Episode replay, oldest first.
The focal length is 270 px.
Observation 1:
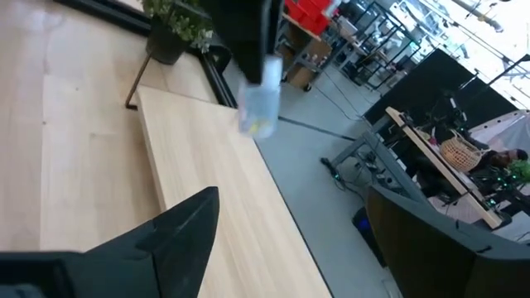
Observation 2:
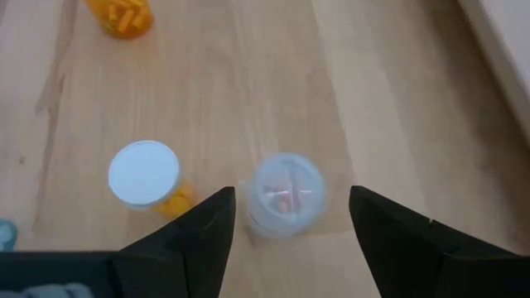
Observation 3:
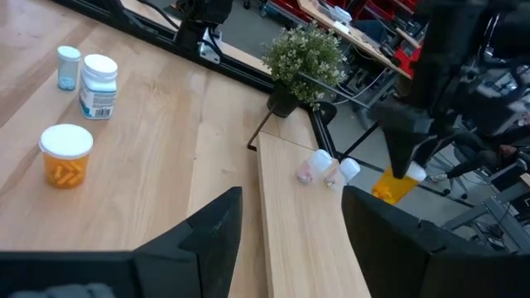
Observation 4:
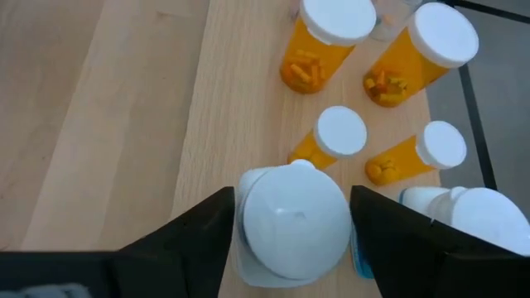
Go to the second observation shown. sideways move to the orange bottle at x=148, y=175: 0.06 metres left.
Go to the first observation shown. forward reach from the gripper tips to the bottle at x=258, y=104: 0.11 metres.
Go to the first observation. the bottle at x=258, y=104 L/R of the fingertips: Left.
